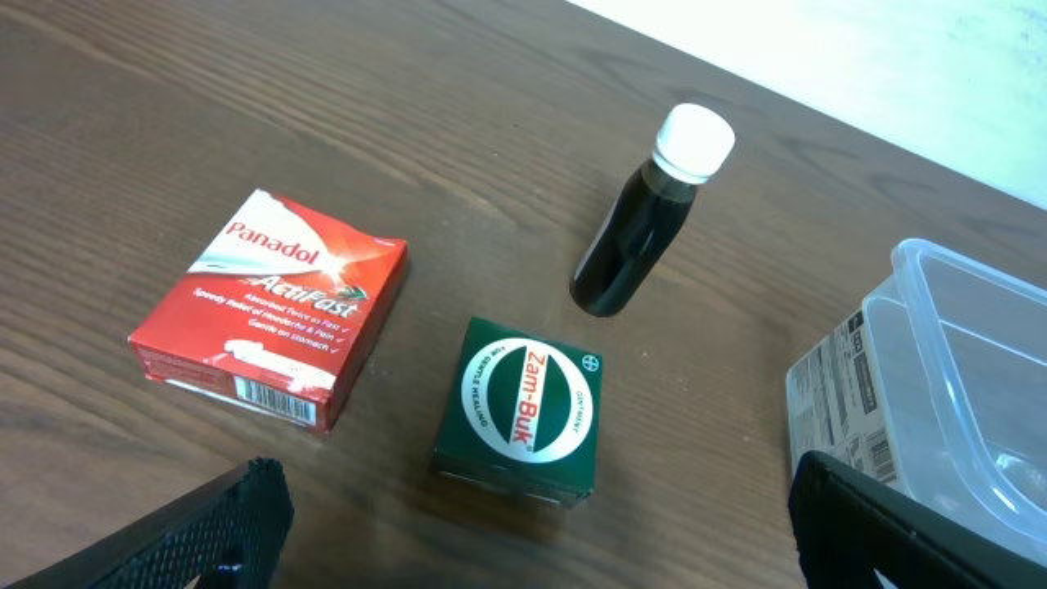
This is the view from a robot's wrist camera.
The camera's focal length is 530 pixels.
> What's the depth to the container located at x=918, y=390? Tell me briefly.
Depth: 0.211 metres.
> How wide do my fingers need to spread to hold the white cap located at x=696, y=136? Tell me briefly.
0.029 metres wide.
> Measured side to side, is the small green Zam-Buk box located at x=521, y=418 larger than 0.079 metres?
no
